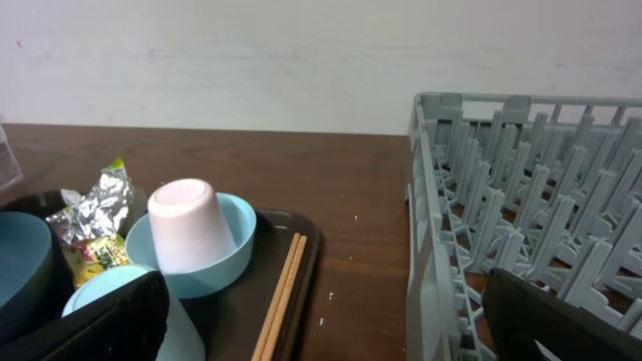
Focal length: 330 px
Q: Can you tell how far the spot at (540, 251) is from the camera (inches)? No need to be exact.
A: 11 inches
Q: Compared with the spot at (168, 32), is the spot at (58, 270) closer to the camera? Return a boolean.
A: True
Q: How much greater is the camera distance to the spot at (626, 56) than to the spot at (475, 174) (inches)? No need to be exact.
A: 6 inches
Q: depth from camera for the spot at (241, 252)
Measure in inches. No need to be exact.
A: 12 inches
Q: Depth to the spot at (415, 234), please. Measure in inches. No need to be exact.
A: 11 inches
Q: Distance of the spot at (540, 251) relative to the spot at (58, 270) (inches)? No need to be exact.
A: 17 inches
